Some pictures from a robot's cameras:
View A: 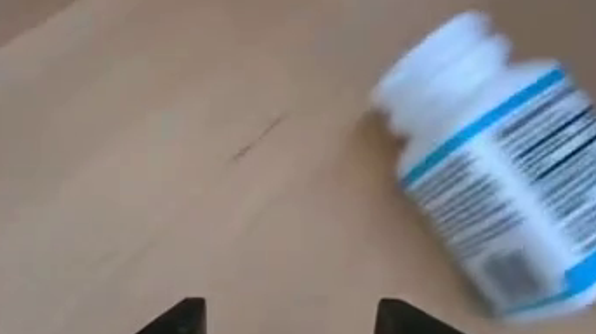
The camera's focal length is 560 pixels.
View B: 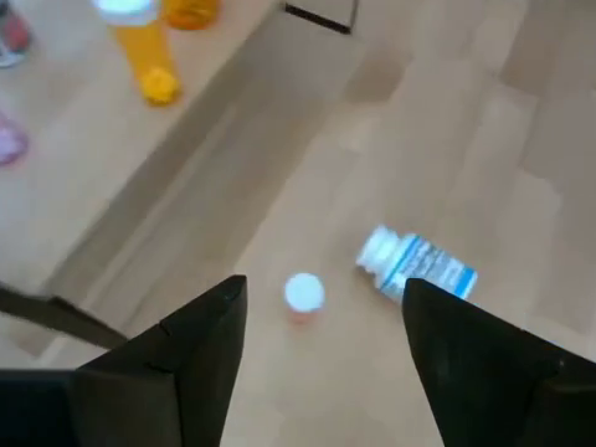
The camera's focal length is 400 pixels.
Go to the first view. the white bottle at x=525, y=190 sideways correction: Right 6.4cm
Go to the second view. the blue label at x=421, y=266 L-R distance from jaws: Right 8.9cm
